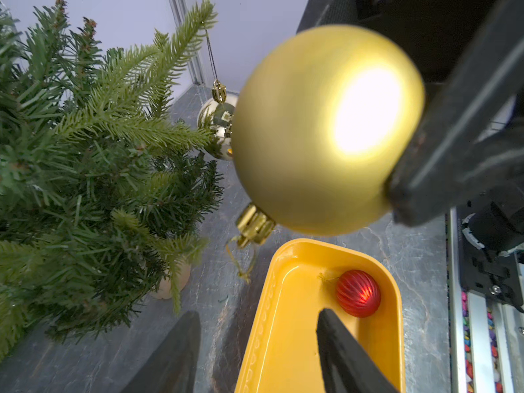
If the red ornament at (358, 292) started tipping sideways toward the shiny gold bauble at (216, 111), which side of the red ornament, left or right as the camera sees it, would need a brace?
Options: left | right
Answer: left
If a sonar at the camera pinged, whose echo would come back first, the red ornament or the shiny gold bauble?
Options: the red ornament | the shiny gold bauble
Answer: the shiny gold bauble
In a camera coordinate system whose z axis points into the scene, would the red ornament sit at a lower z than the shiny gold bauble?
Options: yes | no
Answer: no
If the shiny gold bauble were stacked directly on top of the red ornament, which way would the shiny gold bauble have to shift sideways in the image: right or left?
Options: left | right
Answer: right
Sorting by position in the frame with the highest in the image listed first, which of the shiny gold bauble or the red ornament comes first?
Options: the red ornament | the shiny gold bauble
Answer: the shiny gold bauble
